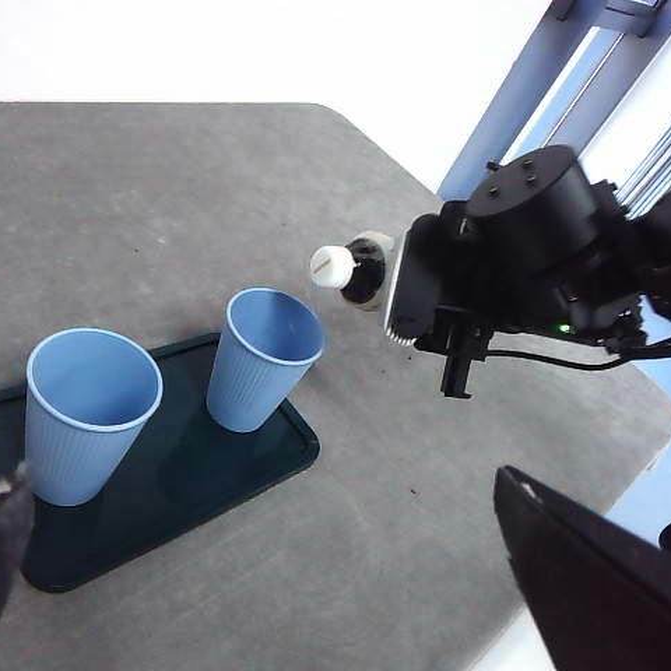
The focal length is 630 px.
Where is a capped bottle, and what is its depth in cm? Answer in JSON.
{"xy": [337, 266], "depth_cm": 43.6}
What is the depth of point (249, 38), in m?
0.923
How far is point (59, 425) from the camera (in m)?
0.368
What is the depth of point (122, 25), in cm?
78.7
